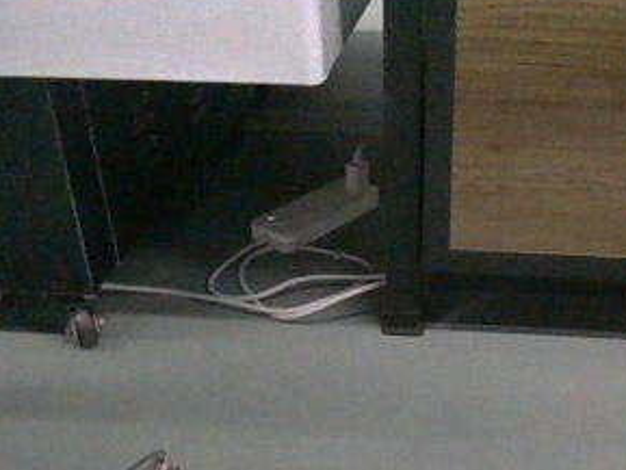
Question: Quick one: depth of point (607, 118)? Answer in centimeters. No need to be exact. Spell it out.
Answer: Ninety centimetres.

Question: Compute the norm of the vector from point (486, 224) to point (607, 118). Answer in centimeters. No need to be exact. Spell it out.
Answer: Eighteen centimetres.

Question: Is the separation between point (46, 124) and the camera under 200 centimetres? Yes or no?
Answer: Yes.

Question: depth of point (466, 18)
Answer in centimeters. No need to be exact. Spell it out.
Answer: Eighty-nine centimetres.

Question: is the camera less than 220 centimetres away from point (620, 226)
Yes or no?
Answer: Yes.

